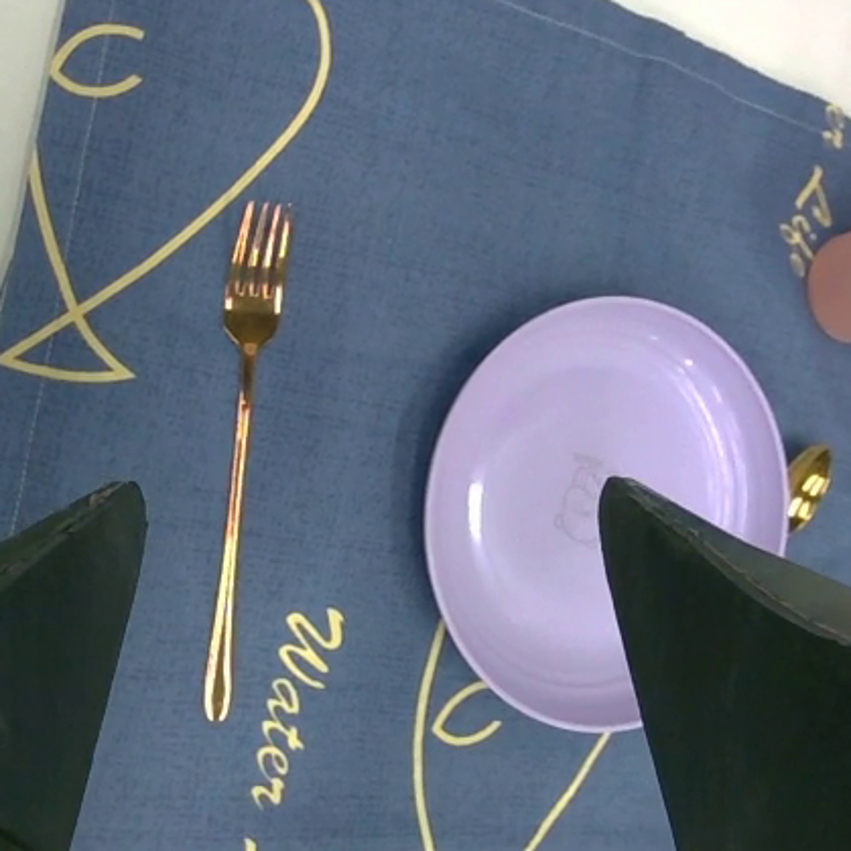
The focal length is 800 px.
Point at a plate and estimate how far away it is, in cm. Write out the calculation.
Pixel: (608, 386)
Endpoints: (466, 658), (726, 343)
Span in pixels = √((726 − 466)² + (658 − 343)²) = 408 px
Physical span ≈ 19.6 cm
Depth = focal length × physical span / span in pixels = 800 × 19.6 / 408 = 38.4 cm
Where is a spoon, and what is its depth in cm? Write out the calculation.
Pixel: (811, 468)
Endpoints: (810, 447), (810, 520)
Span in pixels = 520 − 447 = 73 px
Physical span ≈ 4.0 cm
Depth = focal length × physical span / span in pixels = 800 × 4.0 / 73 = 43.8 cm
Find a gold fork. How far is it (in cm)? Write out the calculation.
Pixel: (256, 279)
Endpoints: (204, 706), (264, 204)
Span in pixels = √((264 − 204)² + (706 − 204)²) = 506 px
Physical span ≈ 20.9 cm
Depth = focal length × physical span / span in pixels = 800 × 20.9 / 506 = 33.0 cm
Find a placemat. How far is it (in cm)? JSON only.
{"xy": [496, 147], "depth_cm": 36.7}
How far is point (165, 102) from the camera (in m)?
0.318
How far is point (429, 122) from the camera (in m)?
0.355
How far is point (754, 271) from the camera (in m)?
0.417
